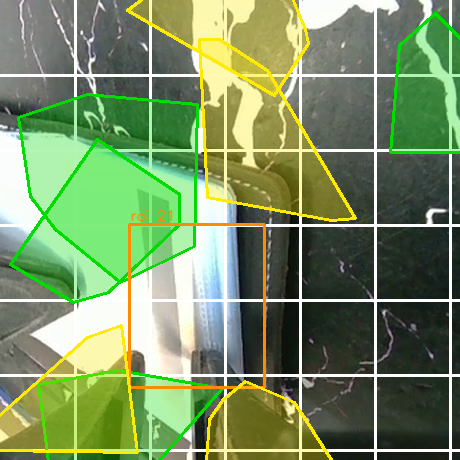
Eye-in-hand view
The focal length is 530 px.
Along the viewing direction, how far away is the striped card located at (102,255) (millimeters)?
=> The depth is 169 mm.
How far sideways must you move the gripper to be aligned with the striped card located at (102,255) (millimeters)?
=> It comes to 21 mm left.
